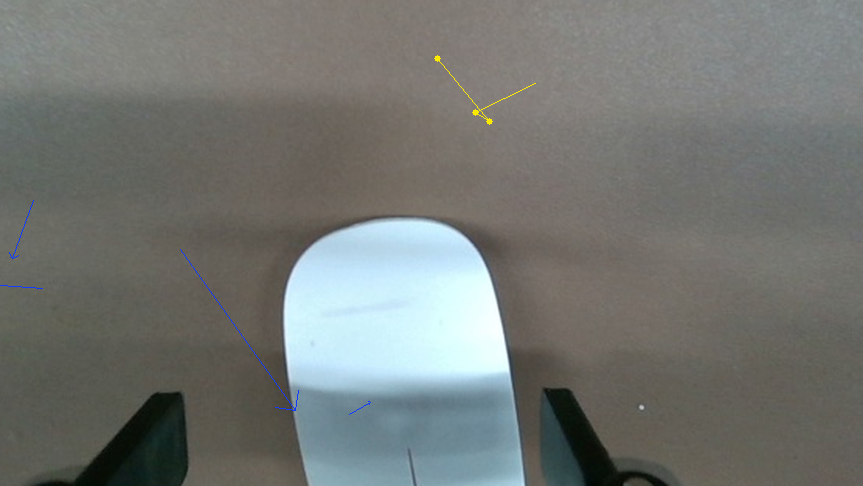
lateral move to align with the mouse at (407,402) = Right 11 mm
